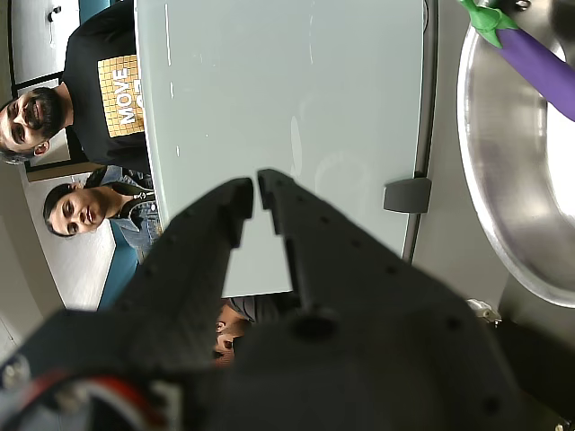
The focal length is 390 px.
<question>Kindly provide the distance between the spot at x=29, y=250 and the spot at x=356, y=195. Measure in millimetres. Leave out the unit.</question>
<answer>3288</answer>
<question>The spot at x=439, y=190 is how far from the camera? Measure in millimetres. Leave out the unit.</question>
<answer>490</answer>
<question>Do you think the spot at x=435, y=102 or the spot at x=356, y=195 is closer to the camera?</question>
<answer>spot at x=435, y=102</answer>
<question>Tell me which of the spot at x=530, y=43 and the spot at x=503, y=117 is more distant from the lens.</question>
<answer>spot at x=503, y=117</answer>
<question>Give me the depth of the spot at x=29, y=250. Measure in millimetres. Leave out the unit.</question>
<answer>2839</answer>
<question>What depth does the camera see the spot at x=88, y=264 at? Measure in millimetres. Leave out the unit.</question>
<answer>3631</answer>
